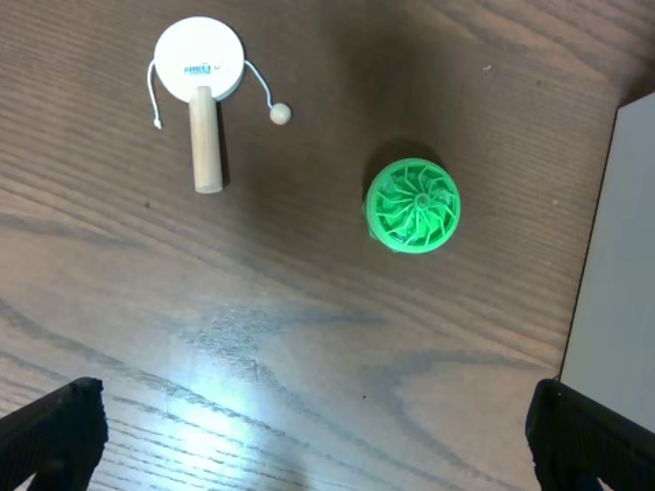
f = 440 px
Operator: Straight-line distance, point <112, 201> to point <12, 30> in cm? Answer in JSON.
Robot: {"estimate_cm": 11.5}
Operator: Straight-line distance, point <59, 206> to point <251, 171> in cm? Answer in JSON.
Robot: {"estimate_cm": 11.1}
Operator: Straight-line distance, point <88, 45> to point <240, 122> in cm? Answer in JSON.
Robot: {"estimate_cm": 9.9}
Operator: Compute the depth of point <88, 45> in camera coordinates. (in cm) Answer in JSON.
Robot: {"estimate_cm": 25.1}
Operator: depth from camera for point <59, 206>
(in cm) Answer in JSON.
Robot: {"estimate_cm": 24.6}
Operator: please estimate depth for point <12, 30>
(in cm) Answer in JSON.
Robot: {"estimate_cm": 24.8}
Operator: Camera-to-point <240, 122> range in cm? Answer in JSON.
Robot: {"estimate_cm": 25.8}
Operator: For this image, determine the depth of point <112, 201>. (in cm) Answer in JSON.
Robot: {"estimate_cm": 24.9}
